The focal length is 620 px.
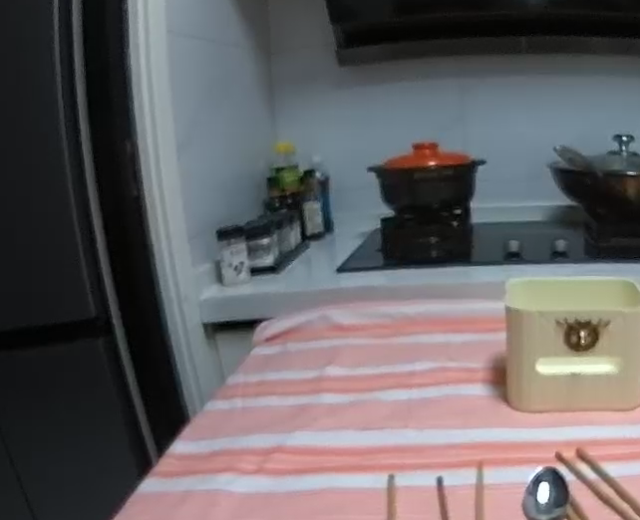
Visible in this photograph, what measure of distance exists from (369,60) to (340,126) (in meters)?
0.19

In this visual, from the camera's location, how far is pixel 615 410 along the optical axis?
0.62 metres

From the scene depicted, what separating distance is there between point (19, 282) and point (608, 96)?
142.0cm

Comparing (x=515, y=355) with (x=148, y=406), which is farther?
(x=148, y=406)

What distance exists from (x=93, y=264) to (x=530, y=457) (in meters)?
0.88

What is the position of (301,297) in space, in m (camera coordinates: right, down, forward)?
(-0.032, 0.065, 1.086)

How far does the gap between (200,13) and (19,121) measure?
409mm

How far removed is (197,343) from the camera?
113.7 centimetres

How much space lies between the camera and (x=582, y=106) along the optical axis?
1429mm

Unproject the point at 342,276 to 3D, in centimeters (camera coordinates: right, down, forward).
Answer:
(4.2, 3.1, 115.7)

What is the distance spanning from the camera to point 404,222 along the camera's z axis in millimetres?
1290

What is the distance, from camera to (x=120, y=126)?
102.7cm

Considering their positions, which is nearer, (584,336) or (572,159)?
(584,336)

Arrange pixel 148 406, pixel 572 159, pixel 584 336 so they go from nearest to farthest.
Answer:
pixel 584 336
pixel 572 159
pixel 148 406

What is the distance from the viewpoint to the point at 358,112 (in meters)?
1.58

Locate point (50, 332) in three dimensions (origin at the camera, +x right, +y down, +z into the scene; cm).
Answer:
(-57.0, 11.7, 120.1)

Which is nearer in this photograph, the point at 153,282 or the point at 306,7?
the point at 153,282

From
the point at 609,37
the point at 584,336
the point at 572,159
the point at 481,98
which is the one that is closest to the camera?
the point at 584,336

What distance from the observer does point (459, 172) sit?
124.1 cm

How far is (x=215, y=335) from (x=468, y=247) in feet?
1.73

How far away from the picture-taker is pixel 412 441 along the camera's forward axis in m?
0.63

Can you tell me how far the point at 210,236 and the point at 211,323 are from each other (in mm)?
180

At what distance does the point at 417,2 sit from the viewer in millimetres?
1322
